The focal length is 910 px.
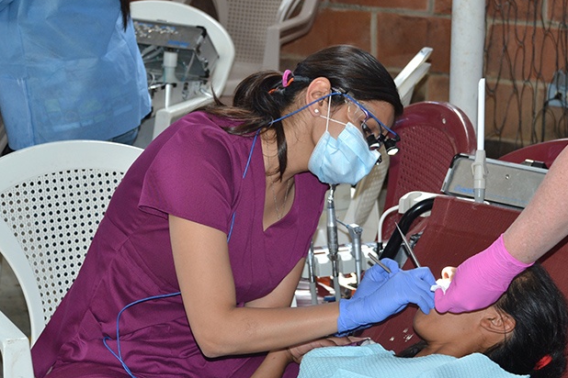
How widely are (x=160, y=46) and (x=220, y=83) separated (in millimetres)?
253

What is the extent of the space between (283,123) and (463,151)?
2.08 feet

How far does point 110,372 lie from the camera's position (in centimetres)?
170

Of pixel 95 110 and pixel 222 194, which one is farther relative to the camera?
pixel 95 110

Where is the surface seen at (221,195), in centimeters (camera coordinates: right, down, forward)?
(-11, 1, 160)

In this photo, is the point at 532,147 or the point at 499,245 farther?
the point at 532,147

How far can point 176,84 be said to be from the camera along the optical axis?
3026 millimetres

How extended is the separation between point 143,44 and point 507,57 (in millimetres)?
1600

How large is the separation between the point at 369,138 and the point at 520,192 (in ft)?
1.02

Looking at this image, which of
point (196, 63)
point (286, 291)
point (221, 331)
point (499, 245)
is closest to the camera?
point (499, 245)

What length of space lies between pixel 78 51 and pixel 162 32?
762mm

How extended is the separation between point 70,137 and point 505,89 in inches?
82.2

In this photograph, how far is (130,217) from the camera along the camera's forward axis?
5.60 ft

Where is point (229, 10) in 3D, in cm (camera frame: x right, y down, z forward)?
(-25, -82, 420)

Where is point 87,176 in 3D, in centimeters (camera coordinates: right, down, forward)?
(-44, -3, 209)

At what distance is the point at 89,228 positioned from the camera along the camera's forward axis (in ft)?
6.95

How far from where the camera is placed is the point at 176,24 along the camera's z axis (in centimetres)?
326

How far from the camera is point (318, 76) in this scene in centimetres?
168

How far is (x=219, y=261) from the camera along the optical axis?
1.58 m

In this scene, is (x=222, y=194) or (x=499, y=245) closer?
(x=499, y=245)

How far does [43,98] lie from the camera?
8.08 feet

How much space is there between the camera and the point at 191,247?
1.56m

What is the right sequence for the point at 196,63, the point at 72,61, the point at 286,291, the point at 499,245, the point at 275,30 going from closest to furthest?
the point at 499,245
the point at 286,291
the point at 72,61
the point at 196,63
the point at 275,30
